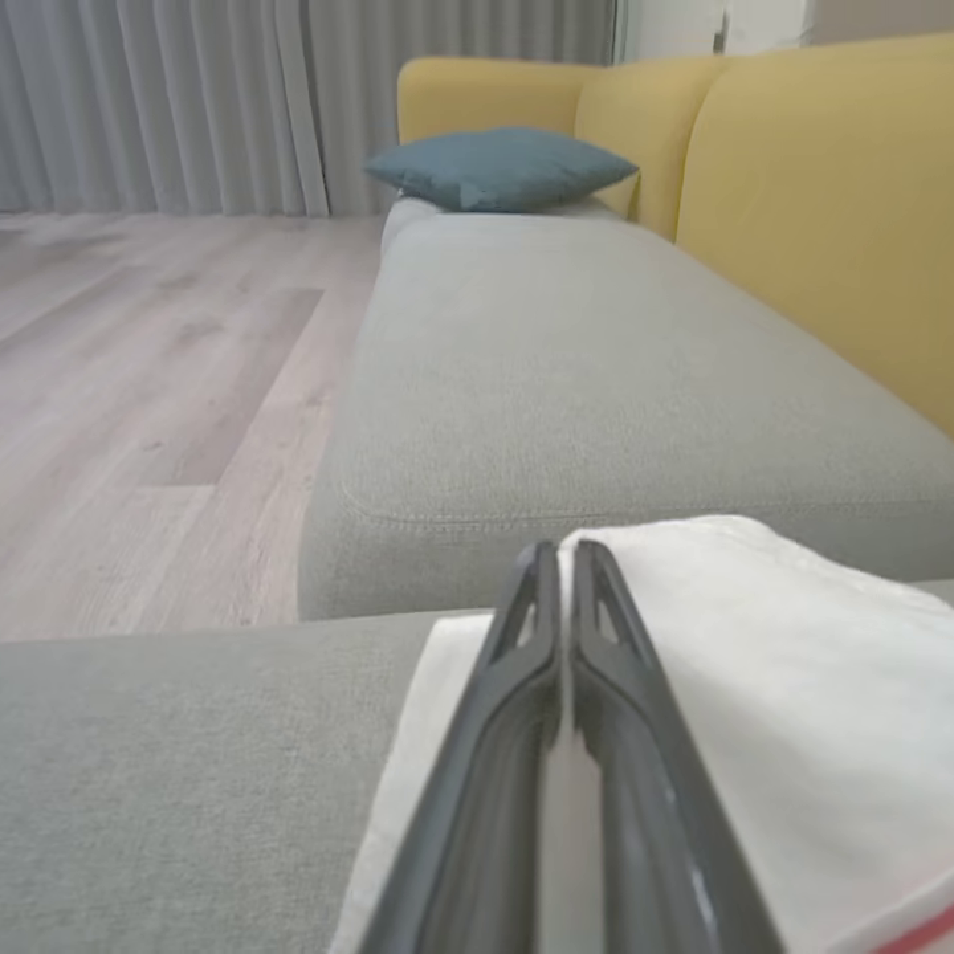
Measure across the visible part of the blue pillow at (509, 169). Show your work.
Actual span ≈ 65.6 cm
Opposite edges: (366, 169), (636, 169)
Span in the image = 636 − 366 = 270 px
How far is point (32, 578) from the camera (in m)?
0.85
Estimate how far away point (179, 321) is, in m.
1.75
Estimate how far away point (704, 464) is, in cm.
48.8
